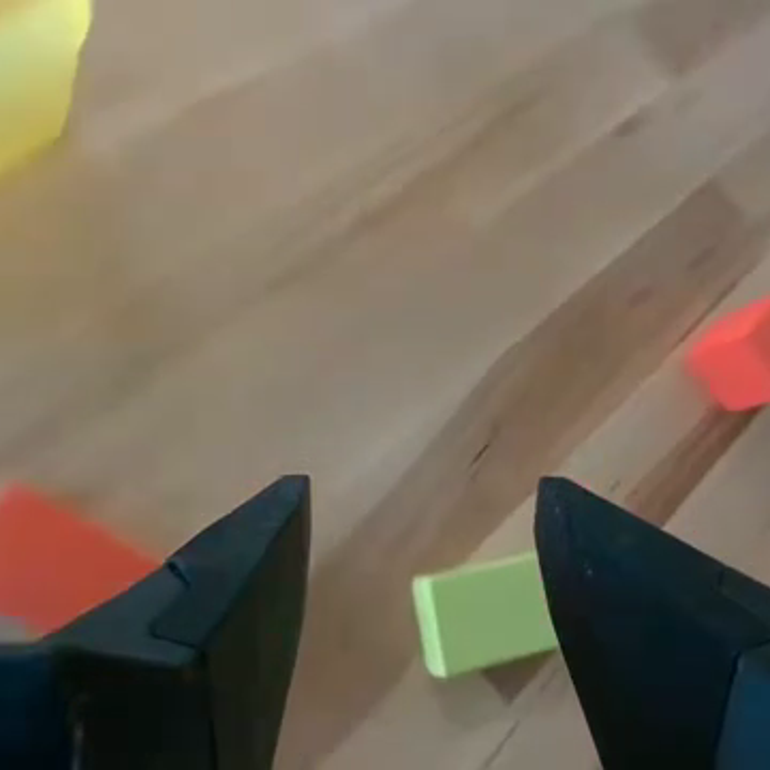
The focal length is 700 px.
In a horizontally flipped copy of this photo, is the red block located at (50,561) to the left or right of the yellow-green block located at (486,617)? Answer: right
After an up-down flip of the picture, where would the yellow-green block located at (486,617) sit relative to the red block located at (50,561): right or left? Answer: right
